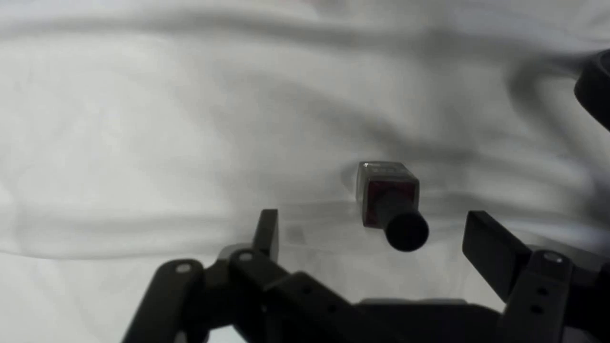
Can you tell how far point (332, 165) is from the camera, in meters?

0.211 m.

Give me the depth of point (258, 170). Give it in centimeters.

21.5 cm.

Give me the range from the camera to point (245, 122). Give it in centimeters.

20.9 cm.

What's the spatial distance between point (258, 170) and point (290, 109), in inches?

1.7 in.

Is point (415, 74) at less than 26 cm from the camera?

Yep.

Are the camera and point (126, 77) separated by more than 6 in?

Yep.

